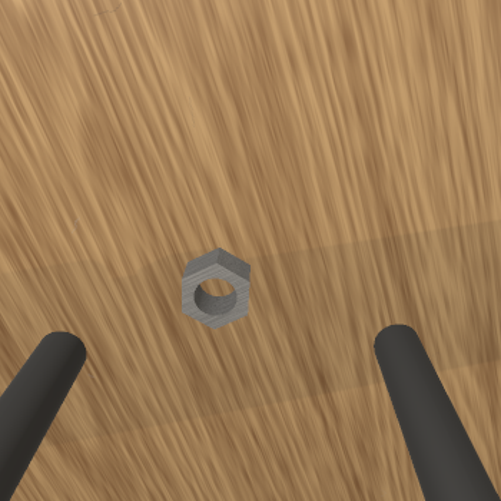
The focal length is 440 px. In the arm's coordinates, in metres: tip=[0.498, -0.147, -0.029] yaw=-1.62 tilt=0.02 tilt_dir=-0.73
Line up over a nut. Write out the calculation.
Nut: at (211, 304)
Where the gripper would land: (241, 236)
Gap right in the image ~ -0.013 m
Gap up in the image ~ -0.027 m
Image right, in the arm's axes = (cos(yaw), sin(yaw)) = (cos(-1.62), sin(-1.62)) = (-0.049, -0.999)
Image up, in the arm's axes = (-sin(yaw), cos(yaw)) = (0.999, -0.049)
Move = gap right * image right + gap up * image up = -0.013 * (-0.049, -0.999) + (-0.027) * (0.999, -0.049) = (-0.026, 0.014) m
Target = tip + move = (0.498, -0.147) + (-0.026, 0.014) = (0.472, -0.133) m
Distance to move = sqrt((-0.026)**2 + 0.014**2) = 0.030 m
Lined up already (within 0.02 m)? 0.030 >= 0.02, so no
